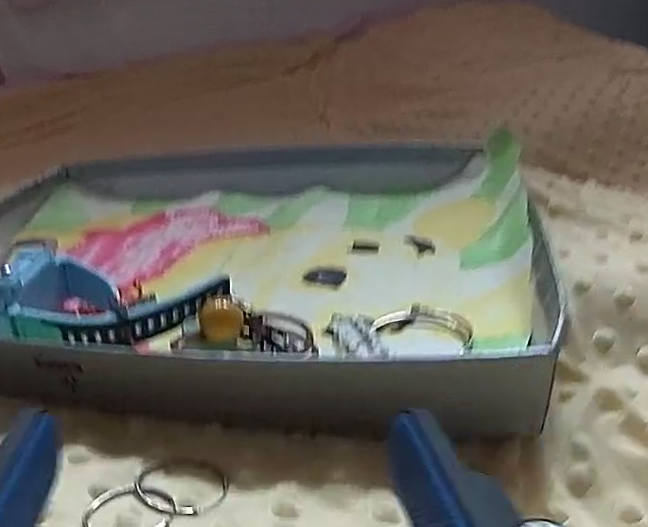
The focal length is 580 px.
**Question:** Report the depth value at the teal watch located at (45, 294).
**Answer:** 24.3 cm.

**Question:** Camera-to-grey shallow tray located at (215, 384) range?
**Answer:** 19.3 cm.

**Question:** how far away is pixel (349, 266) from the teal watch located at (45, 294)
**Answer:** 15.4 cm.

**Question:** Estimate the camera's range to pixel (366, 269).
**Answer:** 30.1 cm.

